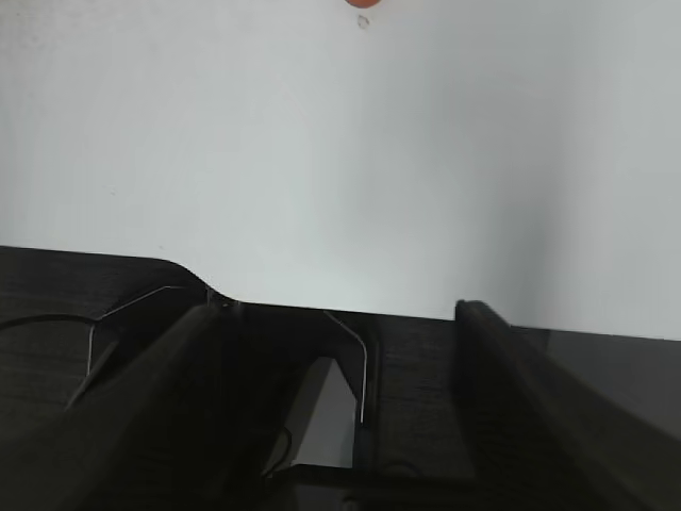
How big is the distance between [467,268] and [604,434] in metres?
0.261

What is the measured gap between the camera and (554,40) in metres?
0.312

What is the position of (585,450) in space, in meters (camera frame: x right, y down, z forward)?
(0.031, 0.027, 0.066)

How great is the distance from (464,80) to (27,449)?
30.2cm

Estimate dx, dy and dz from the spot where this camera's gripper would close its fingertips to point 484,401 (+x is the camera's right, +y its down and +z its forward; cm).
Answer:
(2.8, 0.6, -2.2)

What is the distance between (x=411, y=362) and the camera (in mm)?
1024

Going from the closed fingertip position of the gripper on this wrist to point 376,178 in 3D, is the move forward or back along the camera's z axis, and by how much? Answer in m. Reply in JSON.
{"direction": "forward", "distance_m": 0.208}

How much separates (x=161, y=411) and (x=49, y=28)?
0.345 m

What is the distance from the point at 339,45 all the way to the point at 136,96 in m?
0.135

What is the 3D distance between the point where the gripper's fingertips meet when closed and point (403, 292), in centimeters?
21.6

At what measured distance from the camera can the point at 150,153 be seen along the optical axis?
13.45 inches

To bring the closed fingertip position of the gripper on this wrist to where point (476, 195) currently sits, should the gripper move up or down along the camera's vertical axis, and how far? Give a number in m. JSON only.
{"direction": "up", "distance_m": 0.051}

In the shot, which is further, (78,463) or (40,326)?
(40,326)

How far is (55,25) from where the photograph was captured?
342 millimetres

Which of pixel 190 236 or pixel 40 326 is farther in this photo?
pixel 40 326

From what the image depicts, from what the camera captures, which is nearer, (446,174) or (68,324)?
(446,174)

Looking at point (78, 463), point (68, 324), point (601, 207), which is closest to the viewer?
point (78, 463)

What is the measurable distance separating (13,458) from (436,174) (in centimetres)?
28.6

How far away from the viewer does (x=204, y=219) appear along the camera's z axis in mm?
341

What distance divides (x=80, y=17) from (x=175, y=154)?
0.107 metres

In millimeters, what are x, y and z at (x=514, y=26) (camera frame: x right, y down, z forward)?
(102, -125, 314)

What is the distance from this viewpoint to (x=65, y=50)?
34.2cm

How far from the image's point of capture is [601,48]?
12.20 inches

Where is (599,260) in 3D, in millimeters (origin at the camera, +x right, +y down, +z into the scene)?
(156, 15, 320)

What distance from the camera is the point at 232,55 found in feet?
1.090

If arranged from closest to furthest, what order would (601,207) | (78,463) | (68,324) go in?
(78,463)
(601,207)
(68,324)

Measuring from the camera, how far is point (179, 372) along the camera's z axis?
3.64 inches
